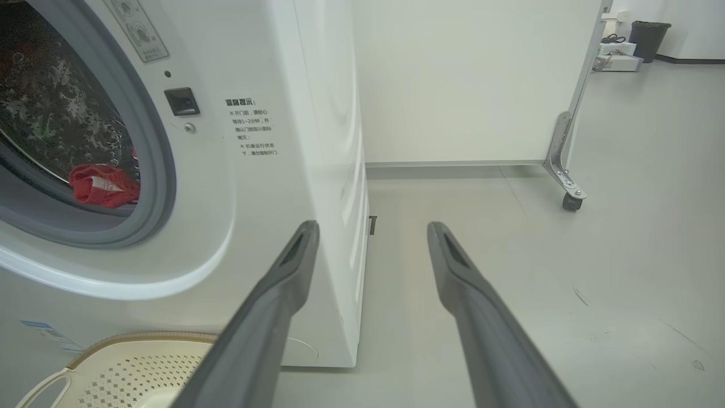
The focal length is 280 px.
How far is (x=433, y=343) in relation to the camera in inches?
19.85

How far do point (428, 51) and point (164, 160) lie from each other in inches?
26.14

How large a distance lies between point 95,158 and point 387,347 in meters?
0.66

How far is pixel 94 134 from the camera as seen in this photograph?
0.52 metres

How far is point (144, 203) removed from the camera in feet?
0.91

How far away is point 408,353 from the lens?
49.2 centimetres

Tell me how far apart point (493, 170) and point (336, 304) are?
831mm

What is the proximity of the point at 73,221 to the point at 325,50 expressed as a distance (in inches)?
14.71

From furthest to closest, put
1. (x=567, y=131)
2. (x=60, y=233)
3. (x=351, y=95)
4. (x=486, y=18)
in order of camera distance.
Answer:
(x=567, y=131)
(x=486, y=18)
(x=351, y=95)
(x=60, y=233)

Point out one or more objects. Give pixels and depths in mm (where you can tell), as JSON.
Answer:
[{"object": "dark square latch socket", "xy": [181, 101], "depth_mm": 215}, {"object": "pale blue label", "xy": [45, 331]}, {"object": "grey warning sticker", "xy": [135, 31], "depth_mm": 186}]

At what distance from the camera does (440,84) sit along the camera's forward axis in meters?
0.74

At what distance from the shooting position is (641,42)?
2112 mm

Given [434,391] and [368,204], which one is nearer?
[434,391]

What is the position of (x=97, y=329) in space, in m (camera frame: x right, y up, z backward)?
(-0.421, -0.203, -0.425)

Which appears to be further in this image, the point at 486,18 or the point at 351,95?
the point at 486,18

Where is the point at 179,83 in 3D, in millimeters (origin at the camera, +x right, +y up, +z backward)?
(-138, 91, -207)

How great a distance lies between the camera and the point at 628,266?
0.60 metres

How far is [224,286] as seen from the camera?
32.9 centimetres
